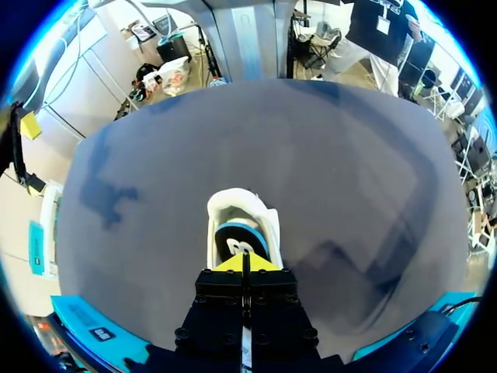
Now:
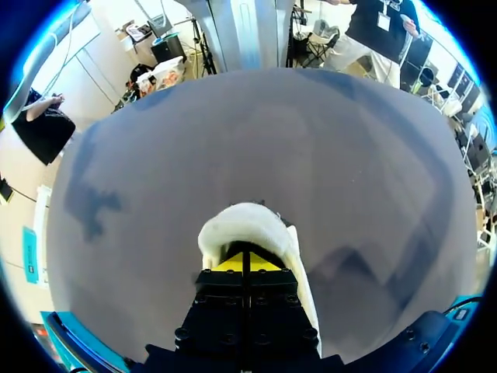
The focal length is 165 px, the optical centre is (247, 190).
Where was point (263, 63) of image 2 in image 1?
[263, 69]
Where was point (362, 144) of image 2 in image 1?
[342, 148]
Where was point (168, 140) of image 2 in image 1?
[179, 143]
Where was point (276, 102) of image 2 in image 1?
[269, 112]
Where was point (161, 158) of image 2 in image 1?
[173, 158]
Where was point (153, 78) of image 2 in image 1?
[159, 77]
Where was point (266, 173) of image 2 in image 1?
[257, 172]
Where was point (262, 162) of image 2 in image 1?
[254, 163]
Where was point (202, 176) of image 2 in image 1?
[206, 174]
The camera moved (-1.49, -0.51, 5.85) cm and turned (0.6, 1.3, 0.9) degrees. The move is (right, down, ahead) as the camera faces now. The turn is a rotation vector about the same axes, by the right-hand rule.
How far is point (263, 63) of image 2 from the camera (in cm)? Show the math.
In image 1: (263, 69)
Lens distortion: too large to triangulate
Depth: about 52.0 cm
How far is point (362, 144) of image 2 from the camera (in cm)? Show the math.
In image 1: (342, 148)
Lens distortion: too large to triangulate
Depth: about 21.1 cm
